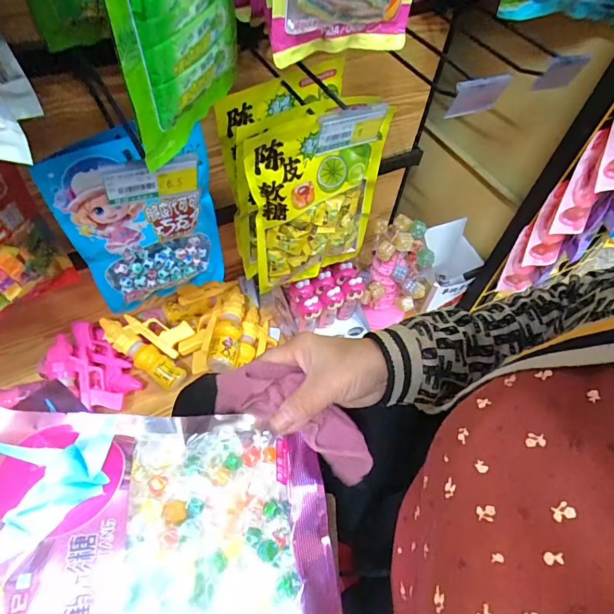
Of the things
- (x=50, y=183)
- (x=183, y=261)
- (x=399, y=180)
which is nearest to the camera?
(x=50, y=183)

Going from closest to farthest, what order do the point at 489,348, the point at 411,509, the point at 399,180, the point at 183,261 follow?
the point at 411,509
the point at 489,348
the point at 183,261
the point at 399,180

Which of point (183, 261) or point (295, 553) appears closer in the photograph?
point (295, 553)

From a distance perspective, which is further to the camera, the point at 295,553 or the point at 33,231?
the point at 33,231

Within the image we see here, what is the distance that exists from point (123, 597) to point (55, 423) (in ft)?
0.39

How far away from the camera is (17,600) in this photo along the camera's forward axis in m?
0.23

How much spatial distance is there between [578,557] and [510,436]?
0.06 meters

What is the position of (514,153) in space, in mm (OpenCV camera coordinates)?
(414, -306, 822)

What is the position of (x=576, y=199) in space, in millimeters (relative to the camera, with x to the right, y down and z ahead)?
(404, -161, 618)

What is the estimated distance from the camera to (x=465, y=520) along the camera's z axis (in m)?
0.20

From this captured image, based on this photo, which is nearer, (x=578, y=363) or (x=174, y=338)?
(x=578, y=363)

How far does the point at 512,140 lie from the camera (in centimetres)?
79.1

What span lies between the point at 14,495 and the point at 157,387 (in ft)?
1.92

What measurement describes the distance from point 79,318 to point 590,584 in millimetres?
842

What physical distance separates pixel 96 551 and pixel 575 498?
25.5cm

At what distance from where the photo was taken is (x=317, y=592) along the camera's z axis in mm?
280

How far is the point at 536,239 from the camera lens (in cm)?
69.6

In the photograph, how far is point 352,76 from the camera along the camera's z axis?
689 mm

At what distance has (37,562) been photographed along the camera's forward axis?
235mm

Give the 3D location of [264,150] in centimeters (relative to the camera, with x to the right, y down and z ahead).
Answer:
(-4.9, -17.9, 47.4)

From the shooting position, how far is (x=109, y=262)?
0.50m

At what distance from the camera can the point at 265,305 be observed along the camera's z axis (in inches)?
37.23

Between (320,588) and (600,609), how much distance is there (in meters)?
0.18
